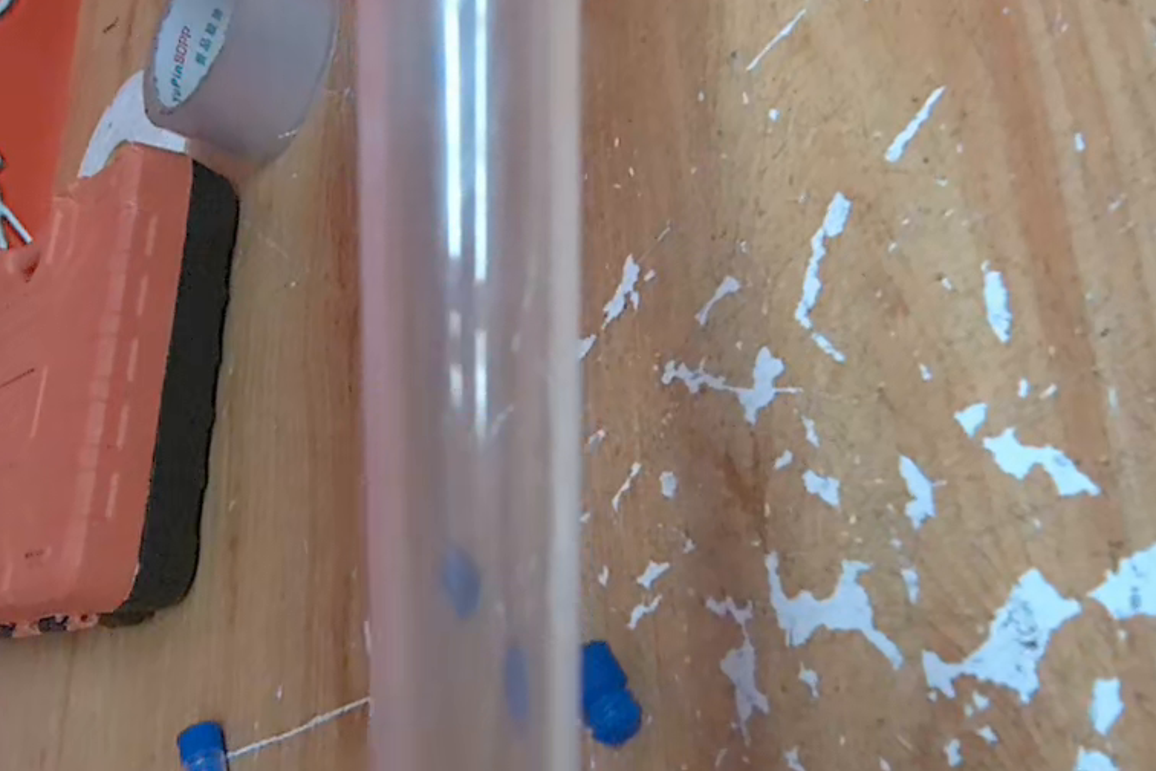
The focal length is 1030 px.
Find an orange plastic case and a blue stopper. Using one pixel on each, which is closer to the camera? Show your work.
Orange plastic case: at (46, 500), depth: about 42.0 cm
Blue stopper: at (199, 742), depth: about 38.1 cm
Comparison: 38.1 < 42.0
Closer to the camera: blue stopper
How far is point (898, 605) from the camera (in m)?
0.217
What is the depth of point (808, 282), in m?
0.251
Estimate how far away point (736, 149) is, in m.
0.277
